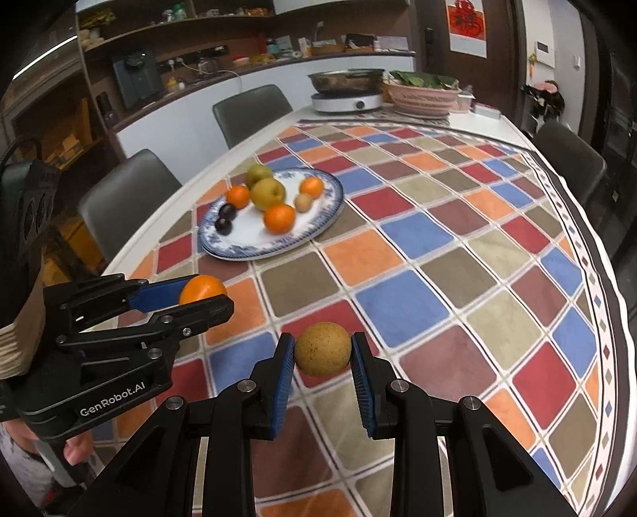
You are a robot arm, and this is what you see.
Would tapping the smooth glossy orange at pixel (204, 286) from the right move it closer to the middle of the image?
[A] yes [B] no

[B] no

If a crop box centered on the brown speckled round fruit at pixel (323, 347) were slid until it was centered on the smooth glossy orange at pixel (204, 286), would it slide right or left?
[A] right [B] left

[B] left

